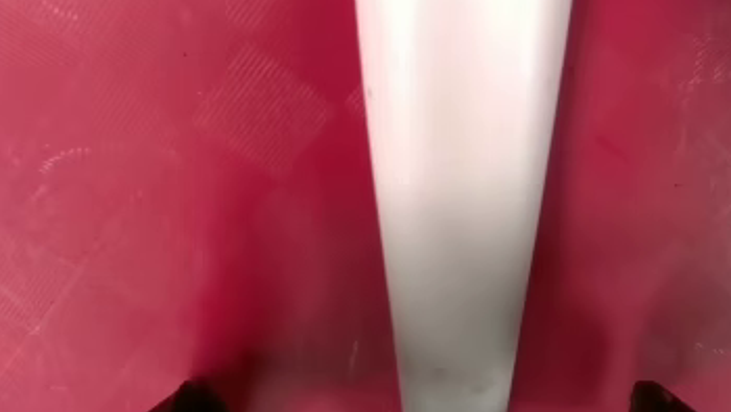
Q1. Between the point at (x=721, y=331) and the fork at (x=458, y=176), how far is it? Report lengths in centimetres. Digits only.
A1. 5.1

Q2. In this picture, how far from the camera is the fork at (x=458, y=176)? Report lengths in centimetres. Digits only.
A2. 7.4

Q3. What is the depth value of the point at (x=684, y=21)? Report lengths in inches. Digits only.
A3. 2.9

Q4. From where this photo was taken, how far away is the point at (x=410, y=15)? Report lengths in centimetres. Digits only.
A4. 6.6

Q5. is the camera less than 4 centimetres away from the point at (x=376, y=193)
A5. no

